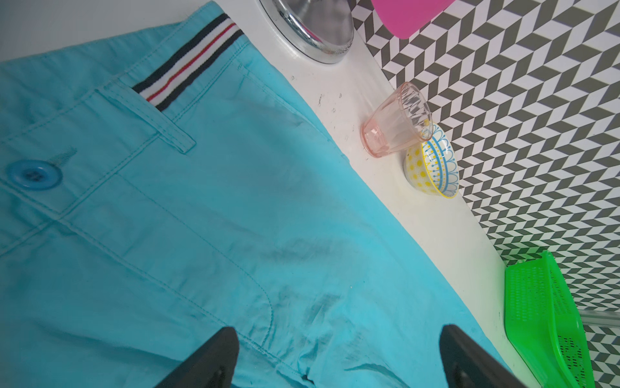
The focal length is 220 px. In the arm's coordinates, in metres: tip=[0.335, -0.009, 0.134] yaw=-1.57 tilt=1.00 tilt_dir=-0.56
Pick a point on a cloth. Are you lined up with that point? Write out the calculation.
Cloth: at (210, 220)
Where the gripper would land if lowered vertically: (232, 303)
Gap right in the picture ~ -0.027 m
Gap up in the picture ~ 0.062 m
Picture right, in the arm's axes = (cos(yaw), sin(yaw)) = (cos(-1.57), sin(-1.57)) = (0.001, -1.000)
Picture up, in the arm's axes = (-sin(yaw), cos(yaw)) = (1.000, 0.001)
Move = gap right * picture right + gap up * picture up = -0.027 * (0.001, -1.000) + 0.062 * (1.000, 0.001) = (0.062, 0.027) m
New position = tip + move = (0.335, -0.009) + (0.062, 0.027) = (0.397, 0.018) m
Length of the move = sqrt(0.062**2 + 0.027**2) = 0.068 m
Lined up (within 0.02 m)? 0.068 >= 0.02, so no
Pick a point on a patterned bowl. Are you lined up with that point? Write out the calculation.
Patterned bowl: at (436, 155)
Where the gripper would land if lowered vertically: (232, 303)
Gap right in the picture ~ 0.356 m
Gap up in the picture ~ 0.239 m
Picture right, in the arm's axes = (cos(yaw), sin(yaw)) = (cos(-1.57), sin(-1.57)) = (0.001, -1.000)
Picture up, in the arm's axes = (-sin(yaw), cos(yaw)) = (1.000, 0.001)
Move = gap right * picture right + gap up * picture up = 0.356 * (0.001, -1.000) + 0.239 * (1.000, 0.001) = (0.239, -0.356) m
New position = tip + move = (0.335, -0.009) + (0.239, -0.356) = (0.574, -0.365) m
Length of the move = sqrt(0.239**2 + (-0.356)**2) = 0.429 m
Lined up (within 0.02 m)? 0.429 >= 0.02, so no
